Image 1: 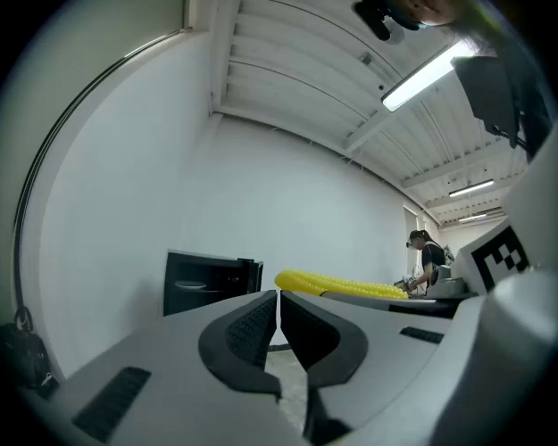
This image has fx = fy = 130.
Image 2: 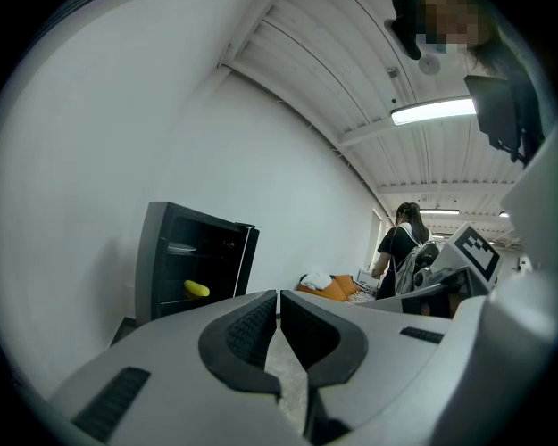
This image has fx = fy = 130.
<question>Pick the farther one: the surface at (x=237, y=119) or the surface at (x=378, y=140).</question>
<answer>surface at (x=378, y=140)</answer>
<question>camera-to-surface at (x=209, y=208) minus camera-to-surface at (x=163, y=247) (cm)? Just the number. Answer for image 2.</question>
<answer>73</answer>
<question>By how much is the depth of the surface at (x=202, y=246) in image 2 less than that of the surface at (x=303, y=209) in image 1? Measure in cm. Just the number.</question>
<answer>88</answer>
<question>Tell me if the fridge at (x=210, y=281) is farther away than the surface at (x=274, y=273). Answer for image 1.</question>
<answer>no</answer>
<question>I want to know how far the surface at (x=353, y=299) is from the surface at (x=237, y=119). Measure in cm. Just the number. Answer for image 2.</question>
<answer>266</answer>
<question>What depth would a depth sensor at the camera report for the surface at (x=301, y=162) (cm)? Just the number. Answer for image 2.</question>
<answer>160</answer>
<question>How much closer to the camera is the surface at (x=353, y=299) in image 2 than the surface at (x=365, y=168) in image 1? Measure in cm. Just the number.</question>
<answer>43</answer>
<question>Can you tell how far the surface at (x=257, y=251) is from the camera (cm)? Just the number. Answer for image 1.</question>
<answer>127</answer>
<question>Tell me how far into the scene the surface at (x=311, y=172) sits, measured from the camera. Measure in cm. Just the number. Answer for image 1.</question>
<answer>165</answer>
